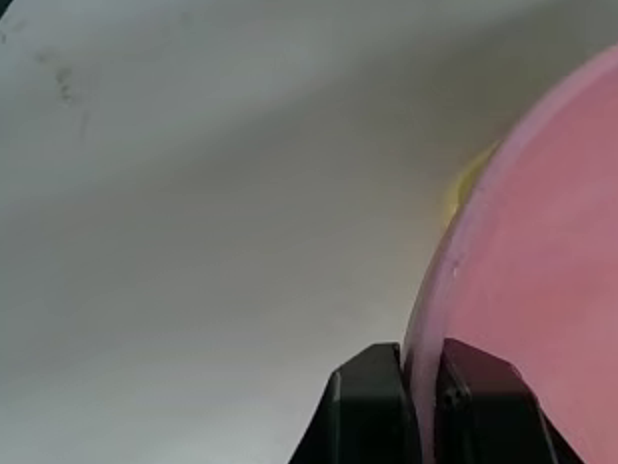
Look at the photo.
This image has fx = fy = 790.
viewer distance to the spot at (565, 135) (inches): 4.0
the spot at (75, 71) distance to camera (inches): 11.3
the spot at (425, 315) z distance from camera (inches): 3.4
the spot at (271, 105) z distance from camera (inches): 11.6
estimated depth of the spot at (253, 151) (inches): 11.5
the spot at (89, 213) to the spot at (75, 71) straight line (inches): 2.0
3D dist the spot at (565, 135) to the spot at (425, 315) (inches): 1.4
